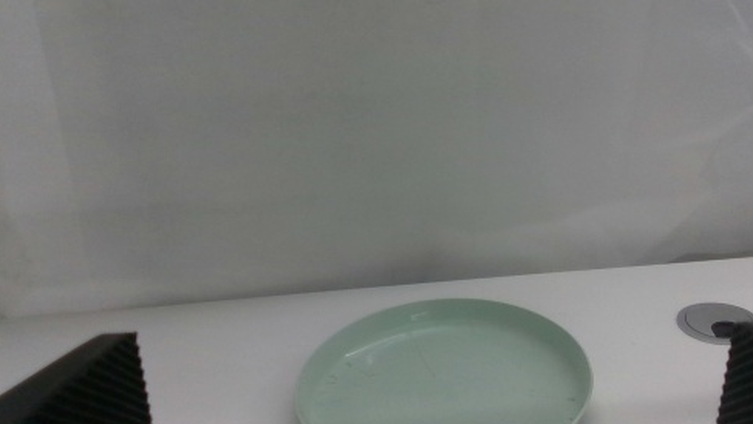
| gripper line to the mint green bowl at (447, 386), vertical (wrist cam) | down: 202mm |
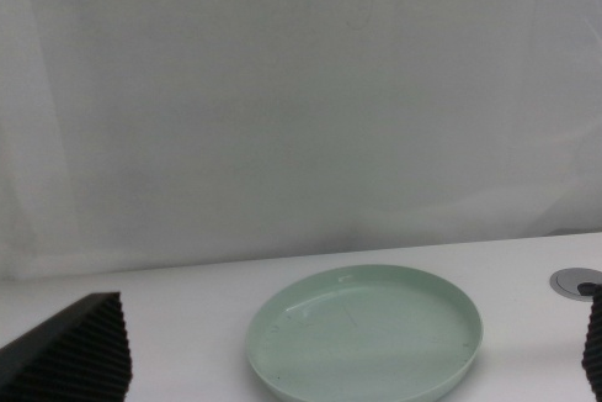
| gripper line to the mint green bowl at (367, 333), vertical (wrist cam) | down: 202mm |
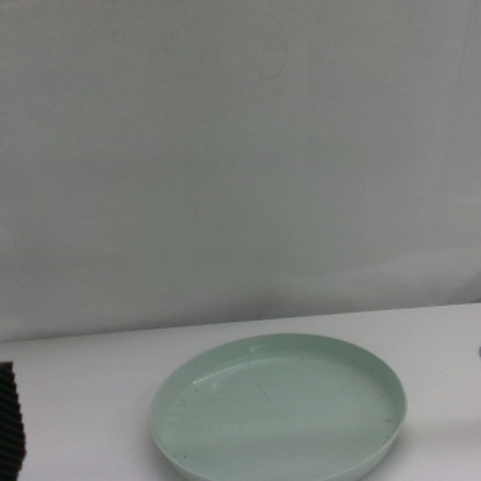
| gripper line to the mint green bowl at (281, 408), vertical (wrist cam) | down: 203mm |
